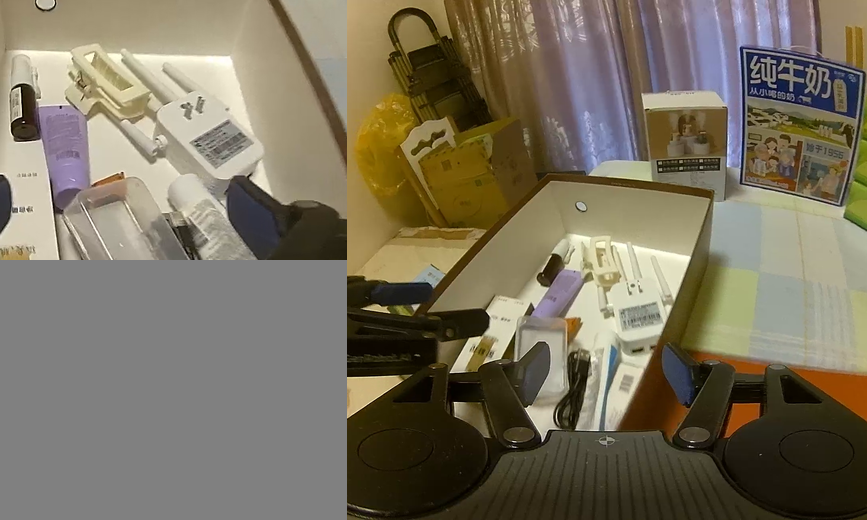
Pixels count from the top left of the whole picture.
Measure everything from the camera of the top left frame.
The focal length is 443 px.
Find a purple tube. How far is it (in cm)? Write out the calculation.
Pixel: (63, 149)
Endpoints: (46, 159), (89, 153)
Apparent size = √((89 - 46)² + (159 - 153)²) = 43 px
Physical size ≈ 3.4 cm
Depth = focal length × physical size / apparent size = 443 × 3.4 / 43 = 35.0 cm
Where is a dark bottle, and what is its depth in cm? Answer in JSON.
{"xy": [21, 102], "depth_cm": 37.2}
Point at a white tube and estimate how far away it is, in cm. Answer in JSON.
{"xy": [211, 232], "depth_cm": 29.8}
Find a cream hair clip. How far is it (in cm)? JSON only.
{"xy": [106, 84], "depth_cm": 38.1}
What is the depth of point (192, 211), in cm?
31.3
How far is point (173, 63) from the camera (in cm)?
45.7
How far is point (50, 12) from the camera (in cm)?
42.1
